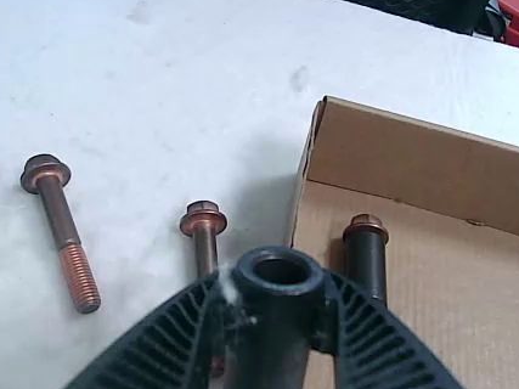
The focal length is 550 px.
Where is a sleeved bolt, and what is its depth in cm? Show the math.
Position in the image: (367, 254)
Opposite edges: (344, 260), (385, 260)
Span in pixels = 385 - 344 = 41 px
Actual span: about 2.2 cm
Distance from the camera = focal length * actual span / span in pixels = 550 * 2.2 / 41 = 29.5 cm
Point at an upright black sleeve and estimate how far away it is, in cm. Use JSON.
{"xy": [272, 364], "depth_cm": 12.7}
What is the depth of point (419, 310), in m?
0.298
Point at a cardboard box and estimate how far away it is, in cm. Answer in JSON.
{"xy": [464, 168], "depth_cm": 32.1}
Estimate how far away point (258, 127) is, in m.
0.365
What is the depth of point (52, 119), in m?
0.325
